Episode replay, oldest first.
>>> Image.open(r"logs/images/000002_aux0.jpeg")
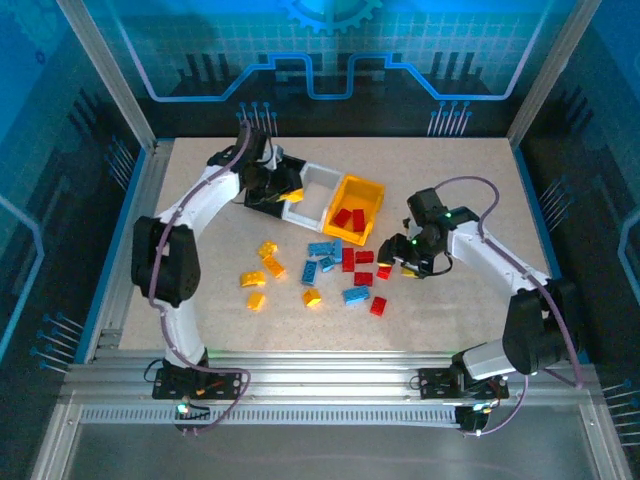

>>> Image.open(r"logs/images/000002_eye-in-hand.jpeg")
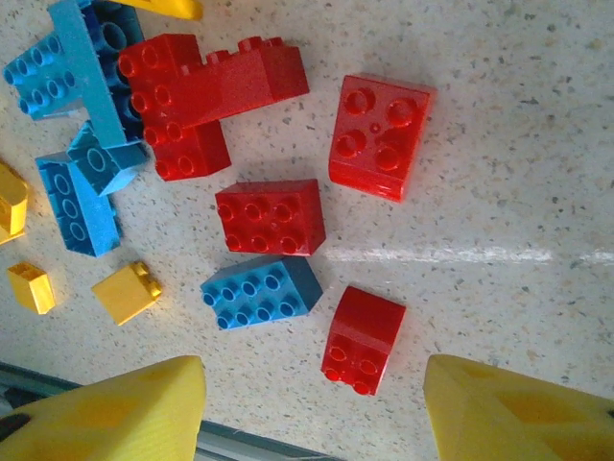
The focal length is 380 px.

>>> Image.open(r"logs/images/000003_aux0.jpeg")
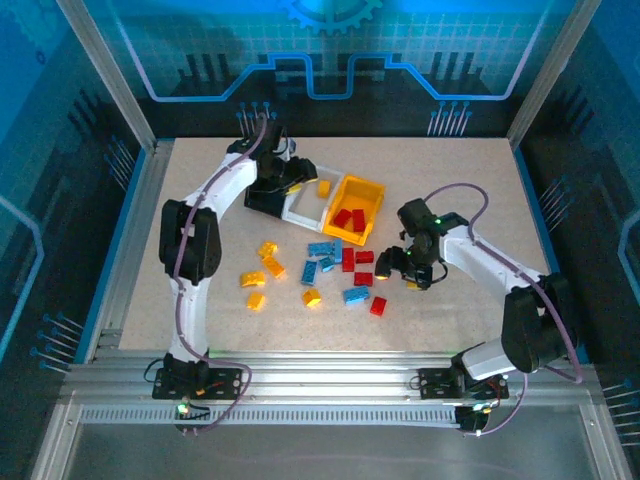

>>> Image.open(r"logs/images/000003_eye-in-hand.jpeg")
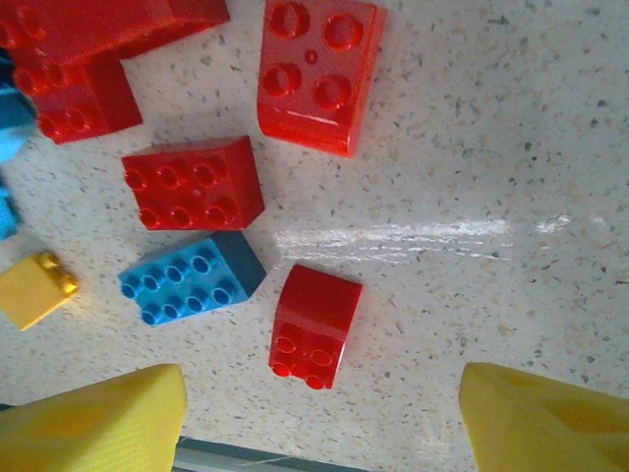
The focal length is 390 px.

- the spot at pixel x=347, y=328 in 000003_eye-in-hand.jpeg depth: 6.1 inches
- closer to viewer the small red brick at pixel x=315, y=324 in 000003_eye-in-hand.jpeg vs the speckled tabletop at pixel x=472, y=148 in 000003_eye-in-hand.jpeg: The speckled tabletop
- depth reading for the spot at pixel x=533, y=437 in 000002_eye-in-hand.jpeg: 2.2 inches
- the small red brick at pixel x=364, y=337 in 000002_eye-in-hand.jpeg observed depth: 7.1 inches
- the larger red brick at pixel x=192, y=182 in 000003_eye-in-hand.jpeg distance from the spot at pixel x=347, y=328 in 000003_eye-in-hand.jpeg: 3.2 inches
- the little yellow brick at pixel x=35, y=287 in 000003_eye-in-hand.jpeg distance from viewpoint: 8.3 inches
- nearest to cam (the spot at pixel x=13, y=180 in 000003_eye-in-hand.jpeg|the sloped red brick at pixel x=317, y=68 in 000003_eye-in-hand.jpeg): The sloped red brick at pixel x=317, y=68 in 000003_eye-in-hand.jpeg
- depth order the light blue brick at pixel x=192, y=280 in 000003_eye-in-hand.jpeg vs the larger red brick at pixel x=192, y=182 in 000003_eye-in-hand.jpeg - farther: The light blue brick
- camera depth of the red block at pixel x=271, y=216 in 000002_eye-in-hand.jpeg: 6.8 inches
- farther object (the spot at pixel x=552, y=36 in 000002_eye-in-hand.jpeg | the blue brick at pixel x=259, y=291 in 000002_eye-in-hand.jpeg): The blue brick at pixel x=259, y=291 in 000002_eye-in-hand.jpeg
